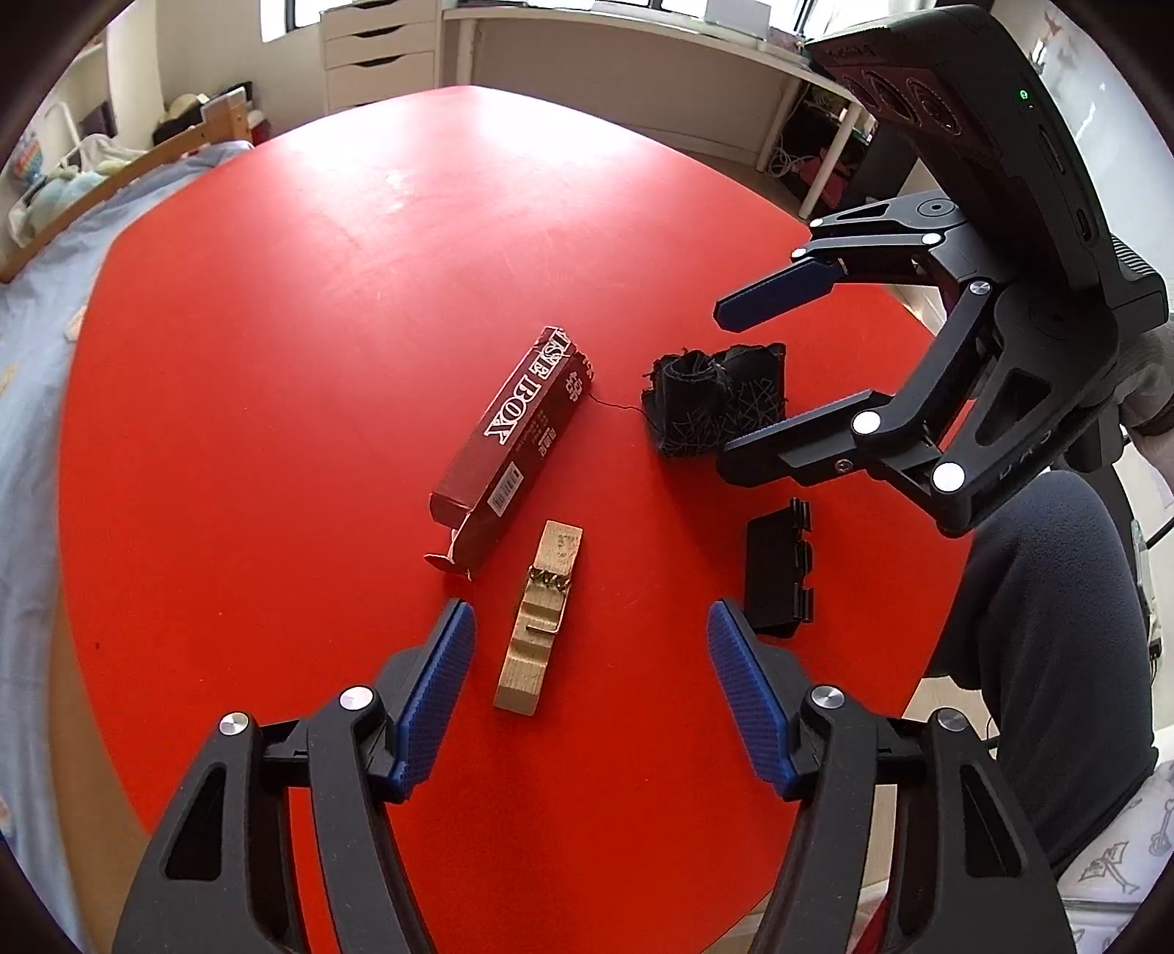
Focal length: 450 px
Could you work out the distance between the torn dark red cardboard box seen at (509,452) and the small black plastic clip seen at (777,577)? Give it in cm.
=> 9.2
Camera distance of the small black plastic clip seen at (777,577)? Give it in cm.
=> 13.0
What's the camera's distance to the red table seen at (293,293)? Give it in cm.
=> 18.0
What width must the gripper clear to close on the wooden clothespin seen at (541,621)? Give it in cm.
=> 1.3
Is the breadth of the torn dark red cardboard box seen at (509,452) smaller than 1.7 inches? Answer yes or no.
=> Yes.
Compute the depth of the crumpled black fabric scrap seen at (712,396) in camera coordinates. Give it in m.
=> 0.137
